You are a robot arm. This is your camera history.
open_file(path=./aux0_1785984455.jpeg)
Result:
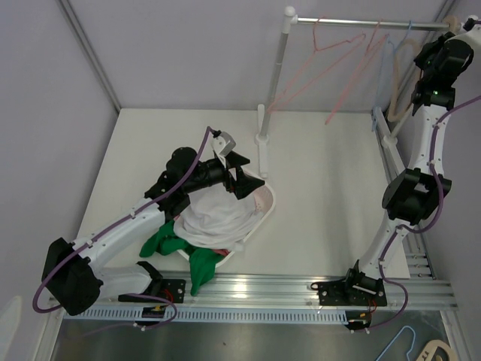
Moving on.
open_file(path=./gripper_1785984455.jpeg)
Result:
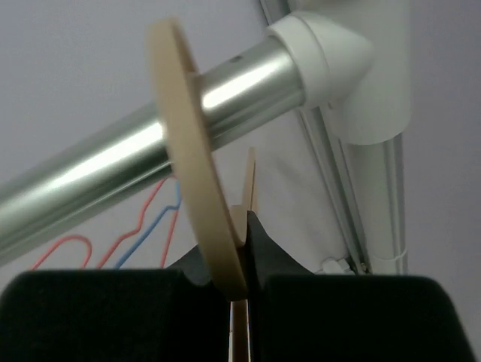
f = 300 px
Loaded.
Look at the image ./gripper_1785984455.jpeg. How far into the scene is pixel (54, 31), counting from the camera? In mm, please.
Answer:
About 235 mm
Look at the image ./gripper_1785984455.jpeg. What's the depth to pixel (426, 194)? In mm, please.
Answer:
About 368 mm
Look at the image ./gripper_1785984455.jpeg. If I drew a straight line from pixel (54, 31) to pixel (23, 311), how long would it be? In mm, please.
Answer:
About 276 mm
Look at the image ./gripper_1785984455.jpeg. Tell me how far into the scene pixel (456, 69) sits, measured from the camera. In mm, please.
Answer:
About 284 mm
